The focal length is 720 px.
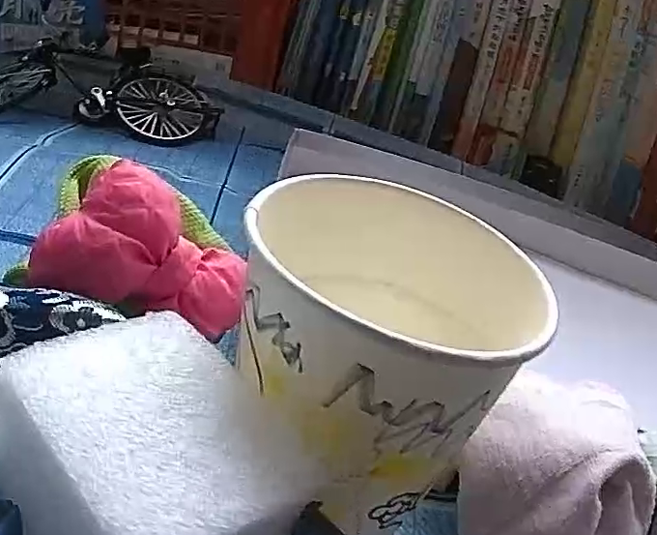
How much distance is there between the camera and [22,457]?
13.9cm

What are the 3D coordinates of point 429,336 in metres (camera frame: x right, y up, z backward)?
(0.027, -0.018, -0.193)

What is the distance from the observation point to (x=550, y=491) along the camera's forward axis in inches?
6.99

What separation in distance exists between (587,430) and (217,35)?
1.404 ft

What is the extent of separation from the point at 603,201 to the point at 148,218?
54.4cm

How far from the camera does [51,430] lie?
5.23 inches

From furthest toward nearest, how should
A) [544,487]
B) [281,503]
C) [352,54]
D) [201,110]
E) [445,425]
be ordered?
[352,54]
[201,110]
[544,487]
[445,425]
[281,503]

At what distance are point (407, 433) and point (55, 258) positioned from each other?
10.5 cm

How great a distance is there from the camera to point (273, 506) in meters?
0.132

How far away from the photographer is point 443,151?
0.619 meters

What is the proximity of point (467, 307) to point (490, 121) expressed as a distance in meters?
0.457

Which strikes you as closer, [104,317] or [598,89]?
[104,317]

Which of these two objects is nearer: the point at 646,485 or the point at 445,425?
the point at 445,425

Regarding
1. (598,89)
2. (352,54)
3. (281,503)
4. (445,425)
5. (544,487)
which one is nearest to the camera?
(281,503)

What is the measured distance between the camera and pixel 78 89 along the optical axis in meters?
0.477

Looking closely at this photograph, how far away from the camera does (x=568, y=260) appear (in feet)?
1.502

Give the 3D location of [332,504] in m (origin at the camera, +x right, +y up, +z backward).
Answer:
(0.002, -0.057, -0.169)

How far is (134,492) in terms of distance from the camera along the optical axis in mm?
126

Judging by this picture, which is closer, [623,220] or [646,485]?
[646,485]

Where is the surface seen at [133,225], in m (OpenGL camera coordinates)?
(-0.054, 0.012, -0.197)

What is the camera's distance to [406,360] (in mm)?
141

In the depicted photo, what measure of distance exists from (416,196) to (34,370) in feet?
0.363

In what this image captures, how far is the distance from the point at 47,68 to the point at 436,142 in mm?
324
